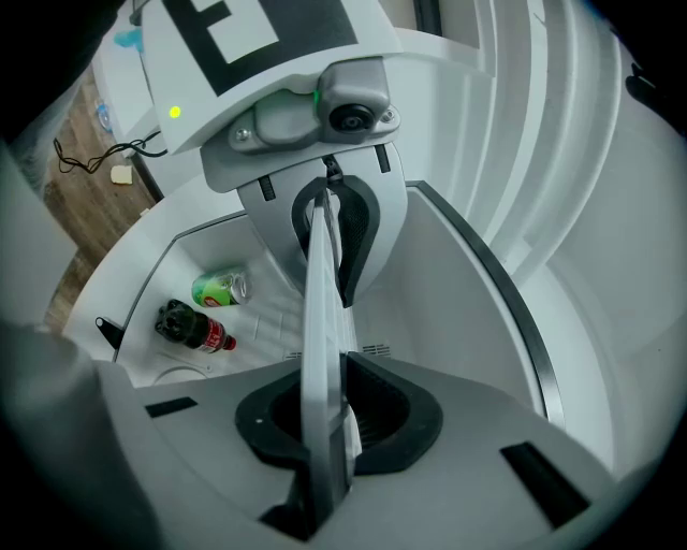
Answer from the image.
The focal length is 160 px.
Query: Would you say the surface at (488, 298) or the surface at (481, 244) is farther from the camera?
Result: The surface at (481, 244)
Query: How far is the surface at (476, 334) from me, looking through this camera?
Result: 4.4 in
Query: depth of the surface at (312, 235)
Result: 3.7 in
